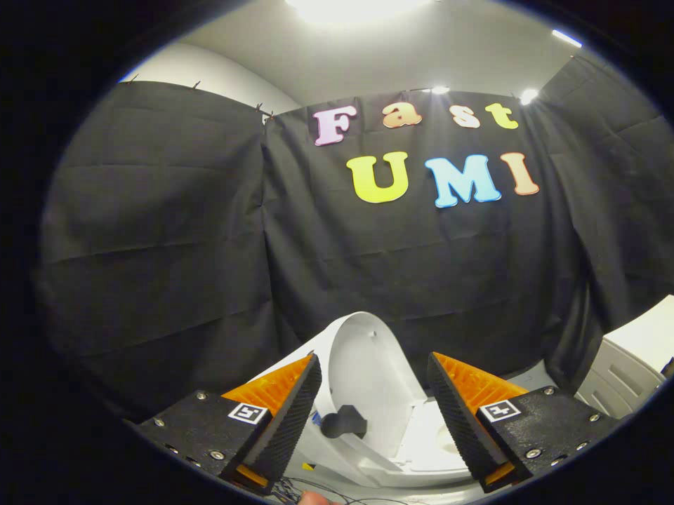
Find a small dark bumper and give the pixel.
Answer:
(342,421)

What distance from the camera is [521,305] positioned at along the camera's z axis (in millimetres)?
849

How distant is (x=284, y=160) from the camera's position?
1.30 m

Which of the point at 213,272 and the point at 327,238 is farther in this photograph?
the point at 327,238

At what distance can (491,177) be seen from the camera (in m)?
0.95

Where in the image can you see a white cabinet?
(632, 365)

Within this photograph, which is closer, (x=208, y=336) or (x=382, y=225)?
(x=208, y=336)

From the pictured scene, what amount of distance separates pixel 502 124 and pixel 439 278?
1.23 metres

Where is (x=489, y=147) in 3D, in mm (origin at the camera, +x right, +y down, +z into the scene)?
(832, -717, 974)

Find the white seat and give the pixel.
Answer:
(432, 445)

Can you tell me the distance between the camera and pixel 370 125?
123.4 cm

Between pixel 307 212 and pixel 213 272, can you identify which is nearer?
pixel 213 272

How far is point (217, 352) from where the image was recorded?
0.83 meters

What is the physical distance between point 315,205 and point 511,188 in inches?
42.15

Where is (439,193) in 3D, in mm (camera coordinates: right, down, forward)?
(502, -350, 1036)

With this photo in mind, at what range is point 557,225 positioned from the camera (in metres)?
0.78

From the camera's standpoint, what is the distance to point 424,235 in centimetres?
104.3

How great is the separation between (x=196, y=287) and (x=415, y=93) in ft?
6.07

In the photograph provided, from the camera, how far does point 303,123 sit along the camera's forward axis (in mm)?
1374

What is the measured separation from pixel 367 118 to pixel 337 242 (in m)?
0.95
